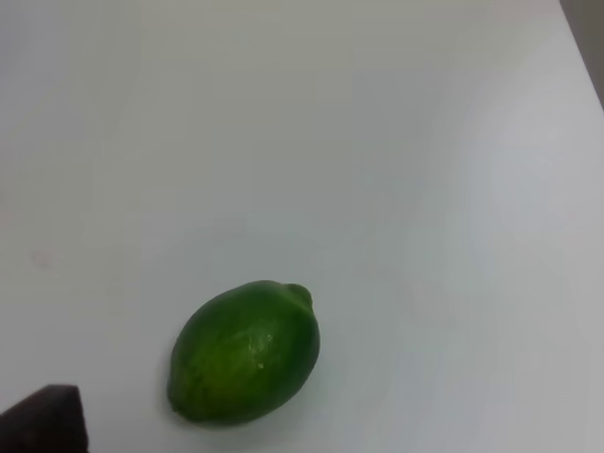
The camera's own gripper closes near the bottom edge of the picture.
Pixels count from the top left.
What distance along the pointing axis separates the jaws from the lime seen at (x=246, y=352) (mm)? 194 millimeters more.
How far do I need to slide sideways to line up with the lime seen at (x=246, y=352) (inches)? 2.0 inches to the left, approximately.
